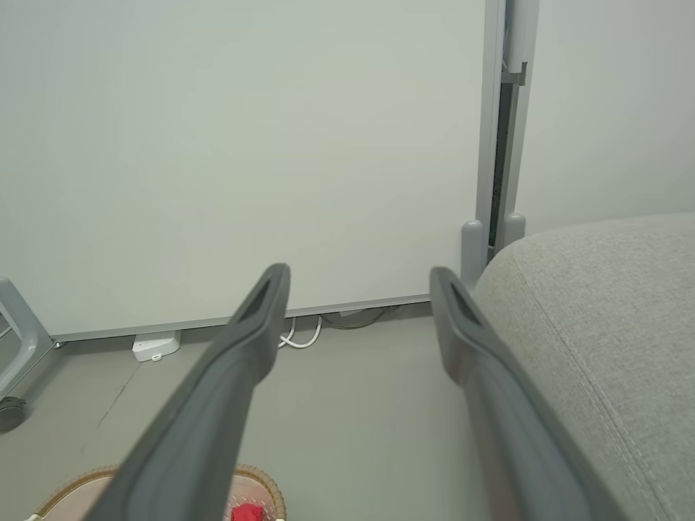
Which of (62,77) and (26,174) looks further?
(26,174)

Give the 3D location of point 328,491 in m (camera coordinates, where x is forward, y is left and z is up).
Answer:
(0.513, 0.028, -0.337)

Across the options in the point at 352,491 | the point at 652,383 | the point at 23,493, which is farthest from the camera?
the point at 23,493

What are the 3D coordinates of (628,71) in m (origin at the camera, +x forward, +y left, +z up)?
(0.521, -0.444, 0.300)

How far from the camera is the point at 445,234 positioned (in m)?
0.670

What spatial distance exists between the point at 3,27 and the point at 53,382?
0.686 m

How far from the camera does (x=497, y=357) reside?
7.1 cm

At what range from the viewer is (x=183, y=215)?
645 millimetres

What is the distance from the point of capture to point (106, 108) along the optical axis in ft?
1.810

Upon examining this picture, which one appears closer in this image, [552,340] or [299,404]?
[552,340]

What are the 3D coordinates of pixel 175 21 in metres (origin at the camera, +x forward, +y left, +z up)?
(0.493, 0.242, 0.336)

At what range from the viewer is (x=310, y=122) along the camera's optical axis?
0.564 metres

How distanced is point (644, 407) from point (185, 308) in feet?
2.499

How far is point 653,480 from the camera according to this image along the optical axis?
0.565 ft

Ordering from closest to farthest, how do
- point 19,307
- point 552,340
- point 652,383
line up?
point 652,383
point 552,340
point 19,307

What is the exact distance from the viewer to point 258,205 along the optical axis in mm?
637

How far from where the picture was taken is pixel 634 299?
0.261 metres

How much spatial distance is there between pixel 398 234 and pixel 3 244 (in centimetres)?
75.4

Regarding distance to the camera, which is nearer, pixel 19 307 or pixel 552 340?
pixel 552 340

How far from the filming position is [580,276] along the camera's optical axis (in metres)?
0.304

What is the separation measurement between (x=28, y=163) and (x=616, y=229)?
2.848 ft

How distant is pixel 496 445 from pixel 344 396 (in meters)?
0.632

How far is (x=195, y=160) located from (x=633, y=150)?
75.8 cm
